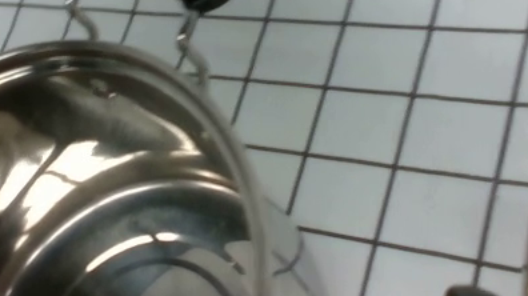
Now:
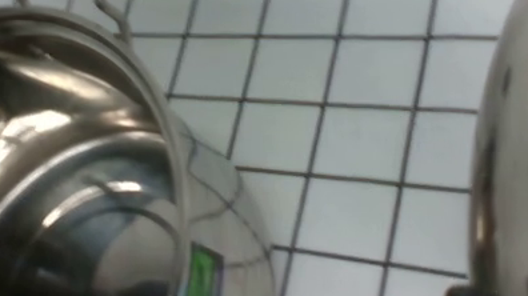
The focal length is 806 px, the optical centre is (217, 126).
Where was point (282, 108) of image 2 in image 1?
[348, 166]
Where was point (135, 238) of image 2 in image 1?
[182, 294]
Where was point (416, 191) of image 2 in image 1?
[495, 271]
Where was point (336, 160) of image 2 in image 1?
[407, 229]
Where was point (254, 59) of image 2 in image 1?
[319, 111]
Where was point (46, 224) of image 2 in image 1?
[86, 271]
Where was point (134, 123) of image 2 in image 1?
[192, 170]
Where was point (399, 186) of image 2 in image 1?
[477, 264]
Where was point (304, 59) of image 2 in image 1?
[375, 116]
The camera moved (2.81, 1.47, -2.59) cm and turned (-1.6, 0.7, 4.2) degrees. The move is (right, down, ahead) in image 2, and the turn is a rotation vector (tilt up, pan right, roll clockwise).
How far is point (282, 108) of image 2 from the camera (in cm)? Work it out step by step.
In image 1: (348, 166)
Lens distortion: small
Corrected for the turn = (348, 166) rotated by (1.6, -0.7, -4.2) degrees = (340, 134)
Parallax in x = 340 - 282 = 58 px
Pixels from centre = 340 - 217 = 123 px
Depth = (focal length * move right - pixels from centre * move ahead) / parallax = (806 * 2.81 - 123 * (-2.59)) / 58 = (2264.86 - (-318.57)) / 58 = 2583.43 / 58 = 44.5 cm
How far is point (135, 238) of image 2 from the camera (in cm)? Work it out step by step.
In image 1: (182, 294)
Lens distortion: small
Corrected for the turn = (182, 294) rotated by (1.6, -0.7, -4.2) degrees = (184, 273)
Parallax in x = 184 - 135 = 49 px
Pixels from centre = 184 - 217 = -33 px
Depth = (focal length * move right - pixels from centre * move ahead) / parallax = (806 * 2.81 - (-33) * (-2.59)) / 49 = (2264.86 - 85.47) / 49 = 2179.39 / 49 = 44.5 cm
